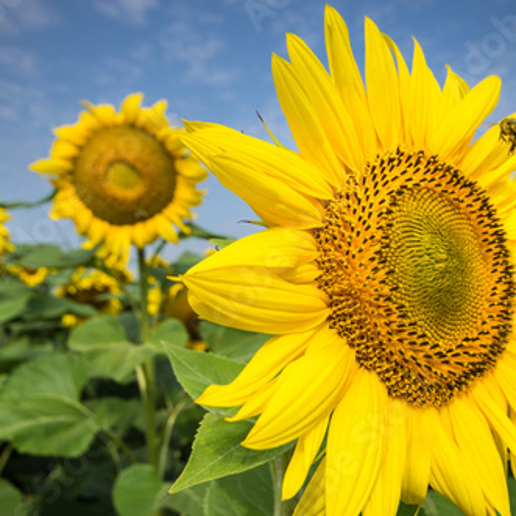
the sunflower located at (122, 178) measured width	203 millimetres
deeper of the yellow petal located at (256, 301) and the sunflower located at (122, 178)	the sunflower
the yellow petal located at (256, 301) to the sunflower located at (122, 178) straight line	552 millimetres
